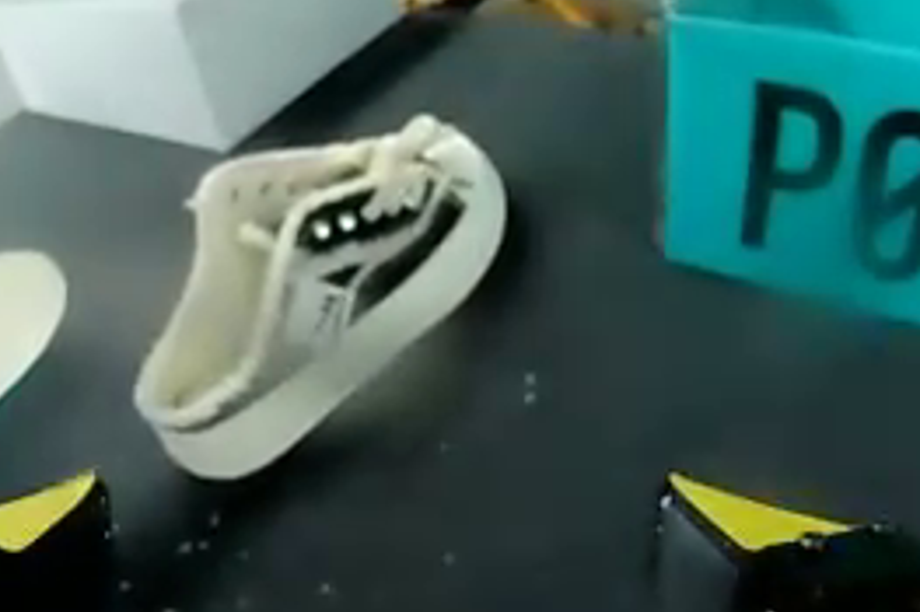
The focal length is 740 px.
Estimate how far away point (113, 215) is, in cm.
58.1
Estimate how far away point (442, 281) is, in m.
0.412
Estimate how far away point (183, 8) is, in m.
0.547
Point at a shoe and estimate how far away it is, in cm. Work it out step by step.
Pixel: (341, 253)
Endpoints: (214, 170), (380, 368)
Apparent span = √((380 - 214)² + (368 - 170)²) = 258 px
Real span ≈ 14.0 cm
Depth = focal length · real span / apparent span = 740 · 14.0 / 258 = 40.2 cm
